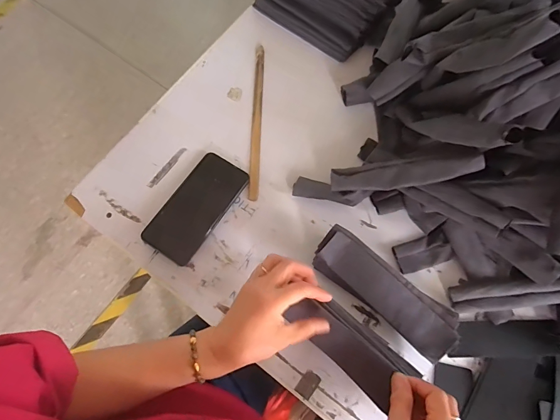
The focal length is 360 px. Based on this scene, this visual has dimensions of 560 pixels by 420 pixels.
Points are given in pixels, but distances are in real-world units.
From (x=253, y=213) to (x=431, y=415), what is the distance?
322 mm

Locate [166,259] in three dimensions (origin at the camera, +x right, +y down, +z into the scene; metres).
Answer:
(-0.161, 0.072, 0.493)

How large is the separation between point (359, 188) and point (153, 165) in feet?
1.004

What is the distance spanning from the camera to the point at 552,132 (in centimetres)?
42.2

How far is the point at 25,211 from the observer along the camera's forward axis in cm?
133.8

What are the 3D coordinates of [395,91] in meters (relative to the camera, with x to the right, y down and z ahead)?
(0.160, -0.164, 0.525)

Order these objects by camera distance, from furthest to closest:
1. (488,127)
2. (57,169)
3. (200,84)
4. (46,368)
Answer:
(57,169) > (200,84) > (488,127) > (46,368)

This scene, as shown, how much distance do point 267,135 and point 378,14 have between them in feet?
0.823

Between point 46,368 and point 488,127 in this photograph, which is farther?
point 488,127

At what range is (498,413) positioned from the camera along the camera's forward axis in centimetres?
43.4

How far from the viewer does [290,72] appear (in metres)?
0.605

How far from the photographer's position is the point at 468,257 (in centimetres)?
48.2

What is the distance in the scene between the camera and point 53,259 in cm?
125.7

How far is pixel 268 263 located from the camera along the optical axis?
41.0 cm

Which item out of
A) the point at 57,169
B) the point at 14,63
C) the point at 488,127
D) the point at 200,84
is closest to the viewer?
the point at 488,127

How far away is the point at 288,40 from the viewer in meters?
0.618

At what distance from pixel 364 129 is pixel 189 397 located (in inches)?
17.50

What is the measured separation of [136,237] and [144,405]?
0.770 feet

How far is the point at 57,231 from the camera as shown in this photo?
1294 millimetres

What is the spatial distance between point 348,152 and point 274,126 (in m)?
0.122

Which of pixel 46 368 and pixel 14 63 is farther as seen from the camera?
pixel 14 63

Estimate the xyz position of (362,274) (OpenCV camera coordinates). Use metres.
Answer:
(0.104, 0.084, 0.458)
